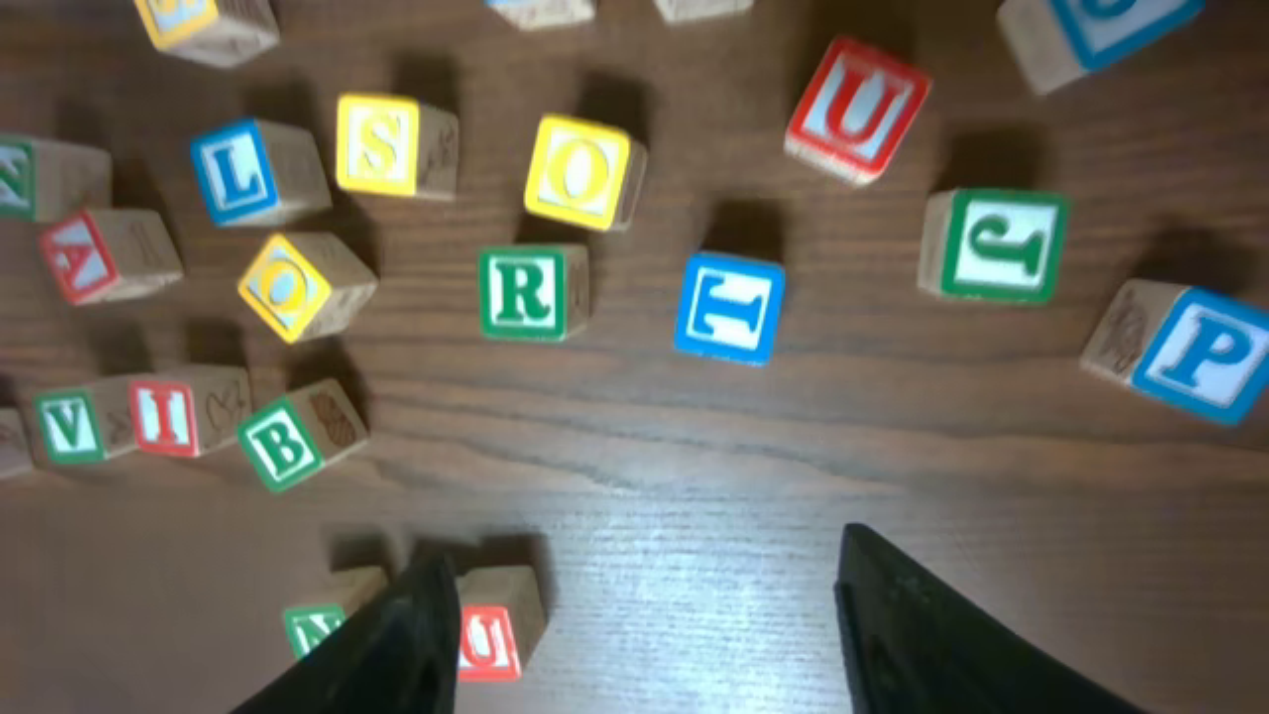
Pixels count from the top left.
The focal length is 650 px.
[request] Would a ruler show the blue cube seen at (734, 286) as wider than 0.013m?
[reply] Yes
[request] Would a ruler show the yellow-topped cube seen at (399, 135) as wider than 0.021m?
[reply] Yes
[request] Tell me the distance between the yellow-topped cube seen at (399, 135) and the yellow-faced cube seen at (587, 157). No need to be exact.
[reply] Approx. 0.06m
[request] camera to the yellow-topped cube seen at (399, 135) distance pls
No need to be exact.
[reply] Approx. 0.21m
